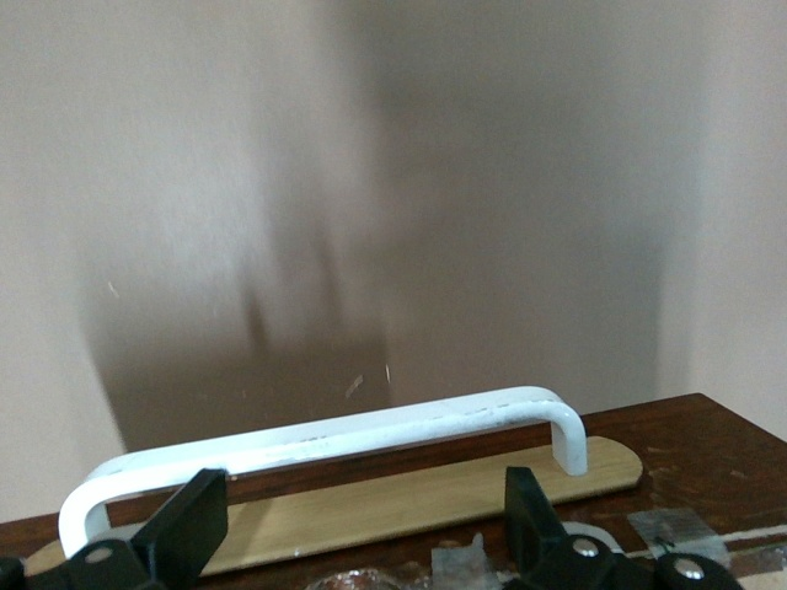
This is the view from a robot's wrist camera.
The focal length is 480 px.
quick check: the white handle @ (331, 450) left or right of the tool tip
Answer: left
